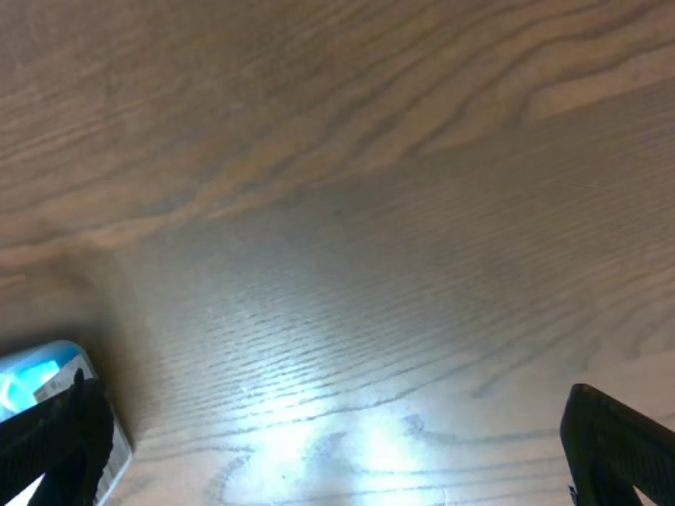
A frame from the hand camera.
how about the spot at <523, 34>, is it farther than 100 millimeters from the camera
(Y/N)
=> Y
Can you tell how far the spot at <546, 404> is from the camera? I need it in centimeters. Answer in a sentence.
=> Relative to the camera, the spot at <546, 404> sits at a depth of 32.9 centimeters.
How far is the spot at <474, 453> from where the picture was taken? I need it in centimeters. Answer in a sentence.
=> In camera coordinates, the spot at <474, 453> has a depth of 34.1 centimeters.
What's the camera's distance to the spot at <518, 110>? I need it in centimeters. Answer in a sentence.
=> Relative to the camera, the spot at <518, 110> sits at a depth of 28.6 centimeters.
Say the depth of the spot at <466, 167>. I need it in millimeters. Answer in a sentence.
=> The distance between the lens and the spot at <466, 167> is 295 millimeters.
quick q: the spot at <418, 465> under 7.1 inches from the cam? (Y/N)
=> N
